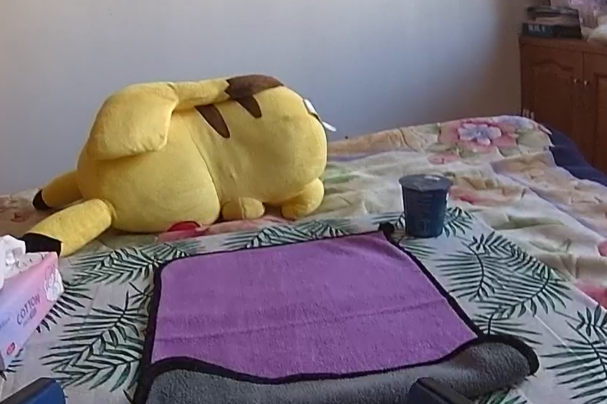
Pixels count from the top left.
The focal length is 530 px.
To push the dark blue cup off the nearer of the photo's left and right edges, which side of it do I poke, right or left?
Left.

Which side of the yellow plush toy needs a block so the dark blue cup can't slide sideways into it, left or right, from the camera's view?
Right.

If the camera pans left, will the yellow plush toy drift toward the middle of the frame?
Yes.

If air were blown at the tissue box at (0, 316) from the outside inward toward the photo's middle, which way would the tissue box at (0, 316) be pushed, left or right?
Right.

